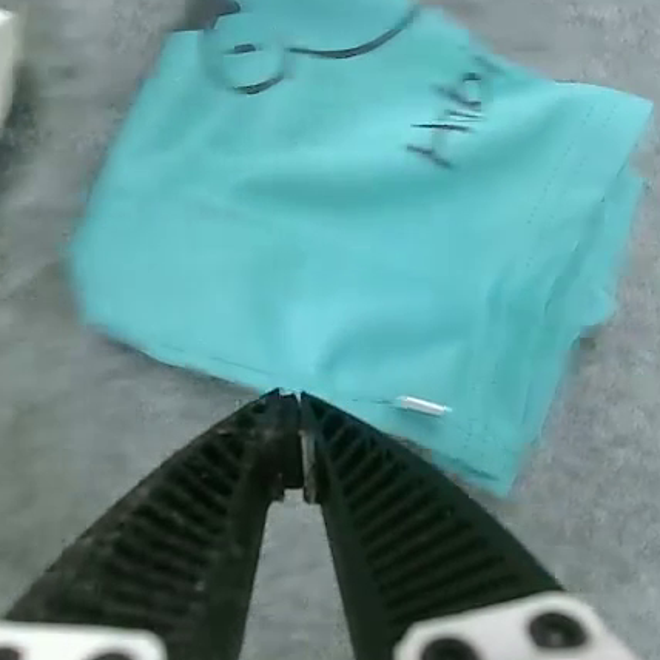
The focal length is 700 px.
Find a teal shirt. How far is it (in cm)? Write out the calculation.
Location: (360, 264)
Endpoints: (136, 97), (597, 328)
Apparent size = sqrt((597 - 136)**2 + (328 - 97)**2) = 516 px
Real size ~ 17.1 cm
Distance from the camera = focal length * real size / apparent size = 700 * 17.1 / 516 = 23.2 cm
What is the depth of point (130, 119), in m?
0.211
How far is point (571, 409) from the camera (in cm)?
27.4
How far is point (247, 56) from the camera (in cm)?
21.6
